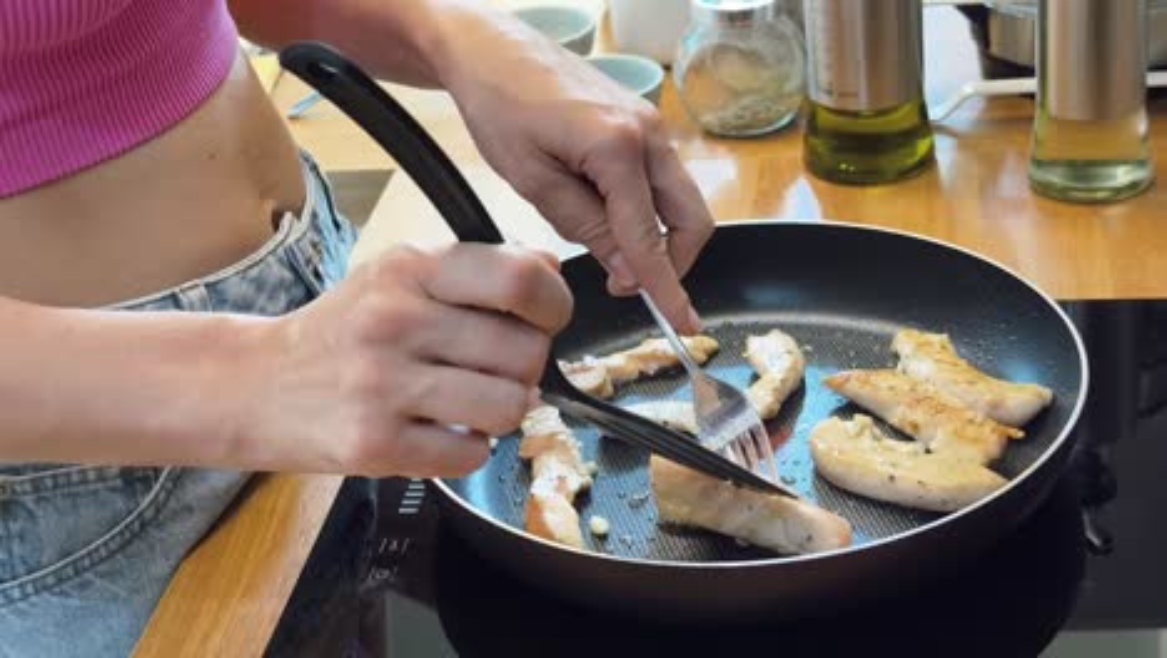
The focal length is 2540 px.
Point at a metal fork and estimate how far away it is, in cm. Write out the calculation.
Position in the image: (721, 410)
Edges: (642, 290), (774, 482)
Size in pixels = sqrt((774 - 642)^2 + (482 - 290)^2) = 233 px
Actual size ≈ 9.5 cm
Depth = focal length * actual size / size in pixels = 2540 * 9.5 / 233 = 103.6 cm
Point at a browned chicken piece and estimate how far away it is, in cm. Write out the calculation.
Position in the image: (926, 414)
Edges: (834, 375), (1003, 449)
Size in pixels = sqrt((1003 - 834)^2 + (449 - 375)^2) = 184 px
Actual size ≈ 7.5 cm
Depth = focal length * actual size / size in pixels = 2540 * 7.5 / 184 = 103.5 cm
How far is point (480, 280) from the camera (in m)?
0.844
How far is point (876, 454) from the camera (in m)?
0.988
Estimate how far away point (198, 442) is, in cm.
87.9
